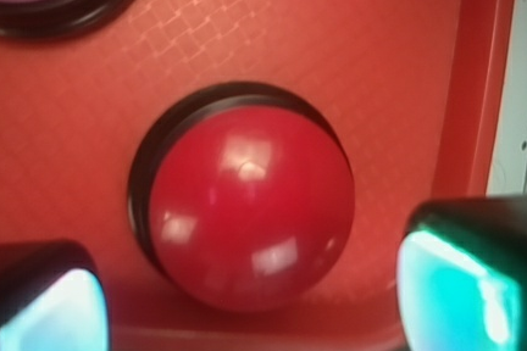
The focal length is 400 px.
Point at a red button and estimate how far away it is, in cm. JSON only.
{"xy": [251, 202], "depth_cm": 13.0}
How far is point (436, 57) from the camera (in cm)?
18.3
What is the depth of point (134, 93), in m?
0.153
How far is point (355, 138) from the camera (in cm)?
17.5
